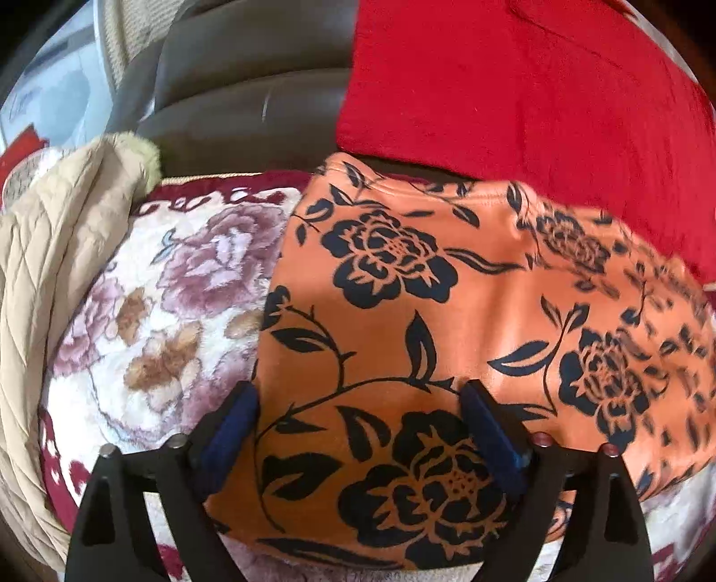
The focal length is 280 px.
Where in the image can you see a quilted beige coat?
[57,251]

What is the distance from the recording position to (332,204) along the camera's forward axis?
0.156 metres

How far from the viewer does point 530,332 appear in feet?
0.341

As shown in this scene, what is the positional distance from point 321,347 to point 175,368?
0.320ft

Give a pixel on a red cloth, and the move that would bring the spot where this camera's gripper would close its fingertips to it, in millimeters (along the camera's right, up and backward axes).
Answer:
(515, 102), offset (187, 277, -85)

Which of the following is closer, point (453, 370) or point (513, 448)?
point (513, 448)

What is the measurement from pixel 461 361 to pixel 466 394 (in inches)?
0.61

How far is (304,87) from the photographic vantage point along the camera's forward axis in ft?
0.806

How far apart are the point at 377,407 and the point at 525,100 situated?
1.195 feet

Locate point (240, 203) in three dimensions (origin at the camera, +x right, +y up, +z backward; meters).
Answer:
(-0.112, 0.098, -0.232)

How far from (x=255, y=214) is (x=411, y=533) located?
0.240m

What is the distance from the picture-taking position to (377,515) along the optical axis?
0.066 m

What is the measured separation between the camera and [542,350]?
99 mm

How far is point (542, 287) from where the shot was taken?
0.391ft

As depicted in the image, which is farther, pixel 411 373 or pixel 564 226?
pixel 564 226

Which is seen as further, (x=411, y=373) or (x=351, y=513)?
(x=411, y=373)

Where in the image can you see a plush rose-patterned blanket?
(180,290)

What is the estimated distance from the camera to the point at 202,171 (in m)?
0.307

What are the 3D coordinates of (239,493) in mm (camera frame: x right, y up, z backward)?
(-39, -62, -69)

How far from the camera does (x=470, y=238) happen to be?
0.145 metres

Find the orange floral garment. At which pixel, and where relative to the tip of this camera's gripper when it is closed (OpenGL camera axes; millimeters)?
(447, 313), offset (39, 32, 16)
